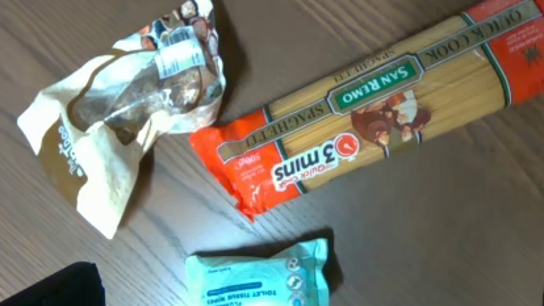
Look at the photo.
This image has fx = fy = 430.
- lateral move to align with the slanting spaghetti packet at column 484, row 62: 0.15 meters right
